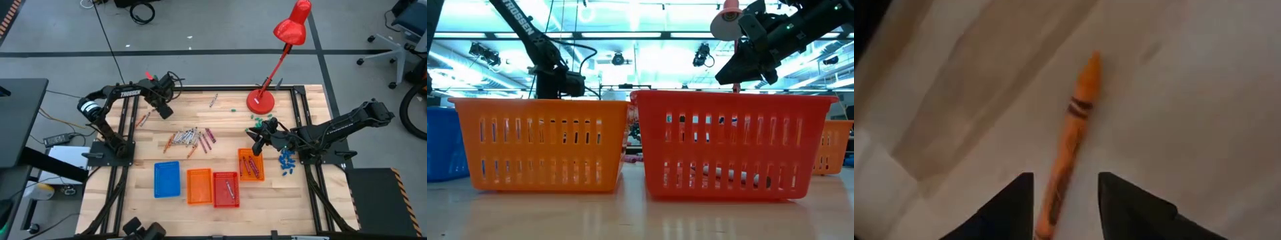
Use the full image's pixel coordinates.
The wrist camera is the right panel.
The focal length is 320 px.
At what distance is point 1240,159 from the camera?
0.383 feet

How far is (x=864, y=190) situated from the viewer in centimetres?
15.3

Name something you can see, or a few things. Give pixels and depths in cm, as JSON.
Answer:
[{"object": "orange crayon", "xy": [1067, 152], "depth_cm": 12.5}]

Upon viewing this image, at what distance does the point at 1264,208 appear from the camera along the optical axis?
0.119 meters

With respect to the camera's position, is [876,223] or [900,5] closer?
[900,5]

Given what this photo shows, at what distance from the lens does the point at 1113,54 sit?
116 mm

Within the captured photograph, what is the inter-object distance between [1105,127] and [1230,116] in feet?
0.141

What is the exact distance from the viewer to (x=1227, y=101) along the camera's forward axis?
11.3cm

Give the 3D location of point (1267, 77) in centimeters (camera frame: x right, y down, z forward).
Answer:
(6.6, -1.4, 10.9)

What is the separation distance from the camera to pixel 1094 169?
12.8 cm

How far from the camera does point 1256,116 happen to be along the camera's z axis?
11.2 centimetres

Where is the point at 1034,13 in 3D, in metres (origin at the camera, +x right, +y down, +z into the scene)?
(-0.012, -0.039, 0.117)

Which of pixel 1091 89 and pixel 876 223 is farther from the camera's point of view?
pixel 876 223

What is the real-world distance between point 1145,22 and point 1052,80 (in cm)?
3.9

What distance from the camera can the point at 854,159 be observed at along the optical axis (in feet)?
0.488

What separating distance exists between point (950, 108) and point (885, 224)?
3.10 inches

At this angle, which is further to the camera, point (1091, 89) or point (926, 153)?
point (926, 153)

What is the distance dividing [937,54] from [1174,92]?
9.5 centimetres
